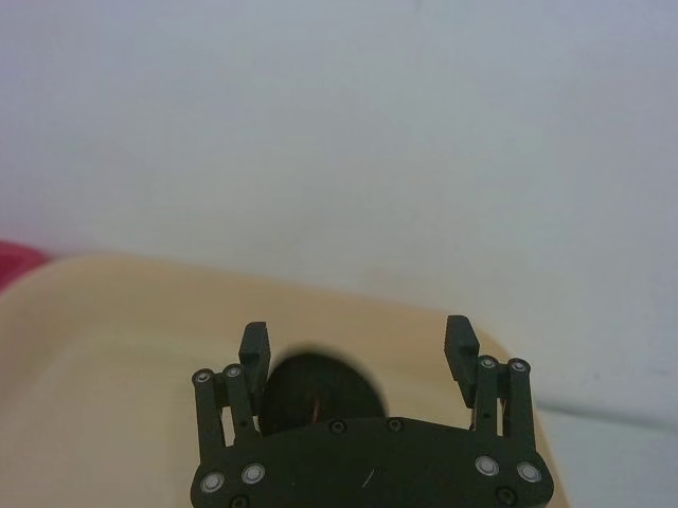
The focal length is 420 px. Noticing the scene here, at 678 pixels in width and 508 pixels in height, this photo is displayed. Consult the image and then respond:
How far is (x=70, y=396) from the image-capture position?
0.29m

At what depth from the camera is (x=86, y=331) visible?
321 millimetres

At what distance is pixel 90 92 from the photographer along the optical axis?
24.5cm

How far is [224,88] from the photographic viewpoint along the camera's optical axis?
23.5 cm

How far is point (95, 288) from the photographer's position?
1.012 ft

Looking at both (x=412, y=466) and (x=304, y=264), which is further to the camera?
(x=304, y=264)

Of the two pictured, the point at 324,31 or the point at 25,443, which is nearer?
the point at 324,31

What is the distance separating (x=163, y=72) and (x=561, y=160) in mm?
230

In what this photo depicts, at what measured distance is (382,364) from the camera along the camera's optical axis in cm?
33.6

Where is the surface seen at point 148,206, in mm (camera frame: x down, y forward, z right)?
(-33, 291, -135)

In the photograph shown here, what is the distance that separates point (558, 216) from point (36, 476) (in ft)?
1.16

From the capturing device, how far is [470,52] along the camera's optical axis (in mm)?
206

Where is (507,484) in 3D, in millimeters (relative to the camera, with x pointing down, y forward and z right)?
(55, 98, 40)

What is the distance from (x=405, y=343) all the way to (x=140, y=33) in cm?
26.6

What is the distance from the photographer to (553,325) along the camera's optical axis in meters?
0.31

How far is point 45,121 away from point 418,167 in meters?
0.23

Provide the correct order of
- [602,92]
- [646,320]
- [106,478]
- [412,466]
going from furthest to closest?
[646,320], [106,478], [602,92], [412,466]
